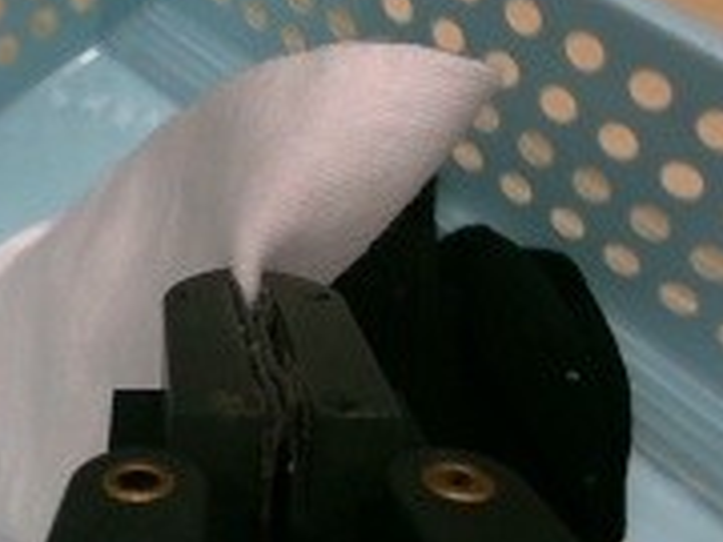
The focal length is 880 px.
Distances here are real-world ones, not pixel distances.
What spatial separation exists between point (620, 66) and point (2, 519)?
0.529 ft

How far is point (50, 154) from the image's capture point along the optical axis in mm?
247

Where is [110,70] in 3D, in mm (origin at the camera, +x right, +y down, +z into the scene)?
(-78, -63, 264)

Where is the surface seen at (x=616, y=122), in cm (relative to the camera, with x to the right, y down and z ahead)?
(5.2, -3.1, 20.0)

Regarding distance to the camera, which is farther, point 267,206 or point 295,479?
point 267,206

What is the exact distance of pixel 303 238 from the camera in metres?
0.124

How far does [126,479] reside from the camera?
0.070 meters

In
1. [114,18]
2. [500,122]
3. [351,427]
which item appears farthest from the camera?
[114,18]

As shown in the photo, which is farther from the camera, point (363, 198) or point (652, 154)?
point (652, 154)

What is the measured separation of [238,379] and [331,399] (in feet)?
0.033

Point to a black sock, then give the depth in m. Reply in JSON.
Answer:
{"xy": [524, 359], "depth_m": 0.202}

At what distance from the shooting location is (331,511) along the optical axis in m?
0.078

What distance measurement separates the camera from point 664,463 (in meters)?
0.224

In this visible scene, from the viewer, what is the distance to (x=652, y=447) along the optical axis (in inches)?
8.87

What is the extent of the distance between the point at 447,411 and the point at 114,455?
0.439ft

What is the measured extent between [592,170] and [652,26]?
0.039 metres

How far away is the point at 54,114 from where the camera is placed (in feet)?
0.830

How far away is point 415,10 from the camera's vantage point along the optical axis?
0.214 m
